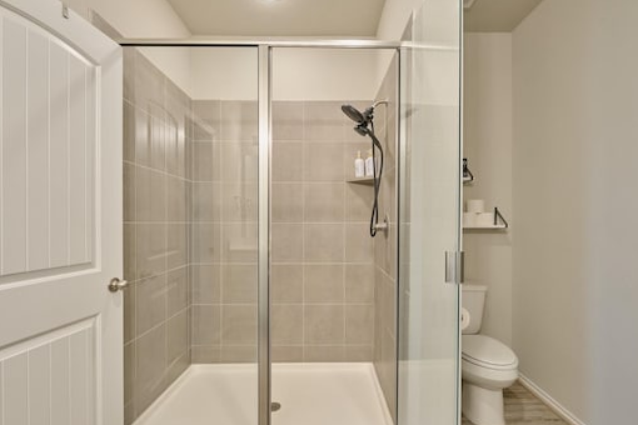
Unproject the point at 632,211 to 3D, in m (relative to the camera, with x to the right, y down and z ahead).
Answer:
(1.49, 0.00, 1.57)

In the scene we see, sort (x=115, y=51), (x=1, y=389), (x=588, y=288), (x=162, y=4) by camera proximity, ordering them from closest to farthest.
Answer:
1. (x=1, y=389)
2. (x=115, y=51)
3. (x=588, y=288)
4. (x=162, y=4)

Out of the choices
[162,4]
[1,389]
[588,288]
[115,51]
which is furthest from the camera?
[162,4]

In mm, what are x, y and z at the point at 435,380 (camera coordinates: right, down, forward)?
(380, 546, 1079)

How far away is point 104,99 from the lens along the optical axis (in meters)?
1.45

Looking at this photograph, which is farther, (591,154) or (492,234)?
(492,234)

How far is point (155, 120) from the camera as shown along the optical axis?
1.76 m

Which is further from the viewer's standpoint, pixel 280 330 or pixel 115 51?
pixel 280 330

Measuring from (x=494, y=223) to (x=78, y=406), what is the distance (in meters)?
2.61

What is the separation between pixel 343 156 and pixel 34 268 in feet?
6.52

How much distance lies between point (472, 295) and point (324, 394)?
118 centimetres

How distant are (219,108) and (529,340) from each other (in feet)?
8.23

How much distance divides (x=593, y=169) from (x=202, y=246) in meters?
2.12

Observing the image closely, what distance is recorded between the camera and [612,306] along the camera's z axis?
1667 millimetres

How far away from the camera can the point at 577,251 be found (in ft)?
6.31

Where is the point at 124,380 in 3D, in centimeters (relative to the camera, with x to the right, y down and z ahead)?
(-94, 82, 167)

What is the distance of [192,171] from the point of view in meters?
1.74

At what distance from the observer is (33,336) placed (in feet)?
3.69

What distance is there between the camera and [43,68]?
1.17m

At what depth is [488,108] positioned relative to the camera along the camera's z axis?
260 cm

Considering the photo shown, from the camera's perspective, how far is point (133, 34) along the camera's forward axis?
196cm

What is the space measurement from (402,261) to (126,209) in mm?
1351
